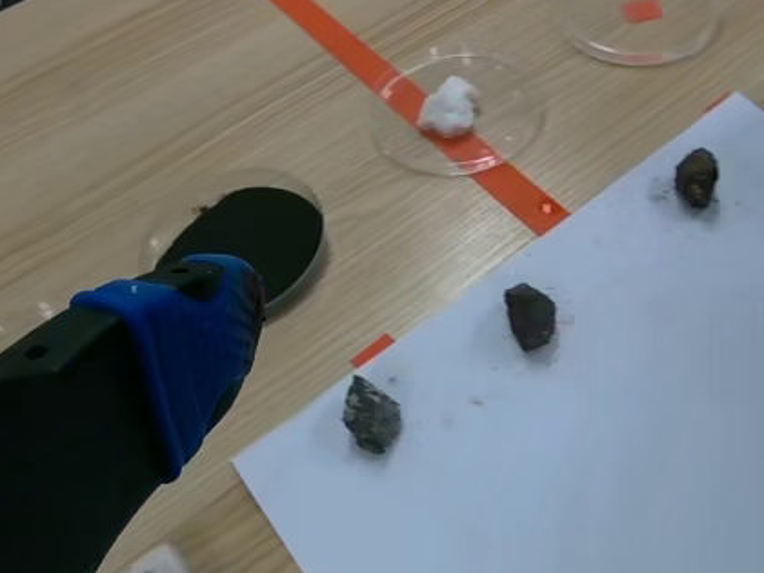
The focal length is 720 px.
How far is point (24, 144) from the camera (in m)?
0.396
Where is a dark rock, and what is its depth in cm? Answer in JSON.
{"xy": [528, 308], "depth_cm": 28.7}
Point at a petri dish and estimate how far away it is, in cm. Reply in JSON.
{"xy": [637, 13], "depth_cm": 41.2}
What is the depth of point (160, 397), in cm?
9.1
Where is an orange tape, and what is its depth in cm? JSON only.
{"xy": [504, 182], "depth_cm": 34.9}
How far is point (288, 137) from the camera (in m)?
0.381
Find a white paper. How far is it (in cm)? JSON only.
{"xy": [633, 517], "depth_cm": 25.5}
